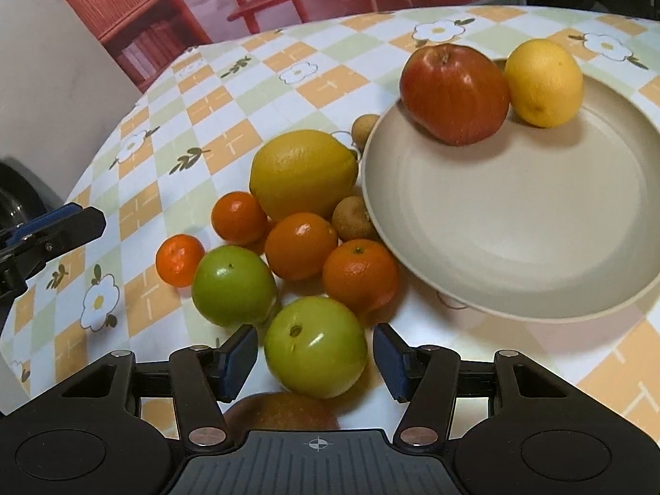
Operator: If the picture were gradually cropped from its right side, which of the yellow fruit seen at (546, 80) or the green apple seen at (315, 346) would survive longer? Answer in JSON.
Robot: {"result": "the green apple"}
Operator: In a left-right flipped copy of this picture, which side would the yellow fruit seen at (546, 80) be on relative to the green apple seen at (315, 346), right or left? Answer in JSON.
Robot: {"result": "left"}
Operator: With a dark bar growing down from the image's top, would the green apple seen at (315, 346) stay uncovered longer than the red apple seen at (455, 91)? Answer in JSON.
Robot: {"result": "yes"}
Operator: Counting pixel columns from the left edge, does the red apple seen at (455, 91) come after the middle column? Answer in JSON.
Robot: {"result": "yes"}
